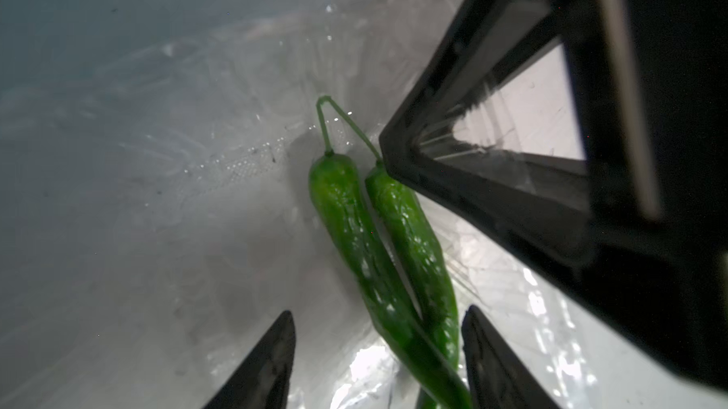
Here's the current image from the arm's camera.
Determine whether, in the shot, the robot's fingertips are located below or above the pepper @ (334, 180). Below
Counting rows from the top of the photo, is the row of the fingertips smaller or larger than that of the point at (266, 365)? Smaller
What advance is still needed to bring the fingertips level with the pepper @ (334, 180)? About 2.1 centimetres
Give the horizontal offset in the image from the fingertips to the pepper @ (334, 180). Left by 1.4 centimetres
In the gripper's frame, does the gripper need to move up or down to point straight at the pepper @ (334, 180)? Up
